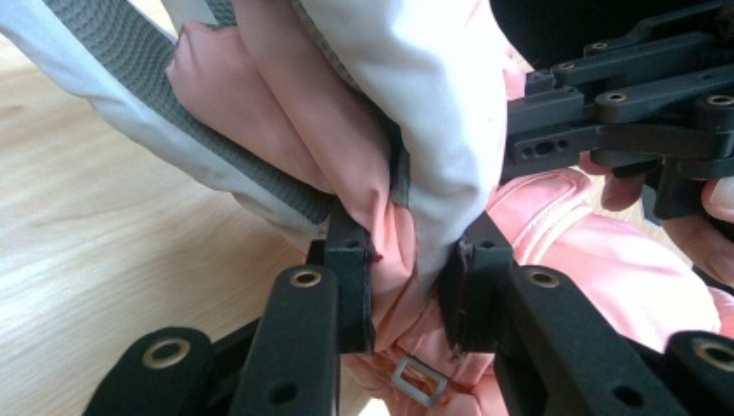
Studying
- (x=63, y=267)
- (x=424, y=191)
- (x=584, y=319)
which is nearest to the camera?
(x=584, y=319)

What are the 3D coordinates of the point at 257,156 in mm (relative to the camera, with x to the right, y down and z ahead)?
(-28, -13, 96)

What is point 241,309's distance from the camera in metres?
0.184

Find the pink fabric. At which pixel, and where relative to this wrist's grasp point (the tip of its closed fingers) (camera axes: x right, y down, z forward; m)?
(381, 215), offset (-0.006, -0.006, -0.027)

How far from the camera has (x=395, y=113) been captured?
0.229 feet

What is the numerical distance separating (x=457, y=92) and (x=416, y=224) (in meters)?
0.031

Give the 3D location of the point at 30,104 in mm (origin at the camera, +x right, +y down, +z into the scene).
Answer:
(-165, -51, 183)

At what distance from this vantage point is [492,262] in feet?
0.259

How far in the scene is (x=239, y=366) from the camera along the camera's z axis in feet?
0.219

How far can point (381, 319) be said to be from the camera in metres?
0.095

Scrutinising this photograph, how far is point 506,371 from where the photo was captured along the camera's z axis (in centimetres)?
7.5

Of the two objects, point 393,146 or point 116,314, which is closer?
point 393,146

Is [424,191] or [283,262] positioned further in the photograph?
[283,262]

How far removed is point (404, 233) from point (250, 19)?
0.055m

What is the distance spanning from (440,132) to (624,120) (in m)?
0.069

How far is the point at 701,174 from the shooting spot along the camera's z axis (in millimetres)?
99

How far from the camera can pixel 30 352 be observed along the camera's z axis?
147 mm

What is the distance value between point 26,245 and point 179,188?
0.065 metres
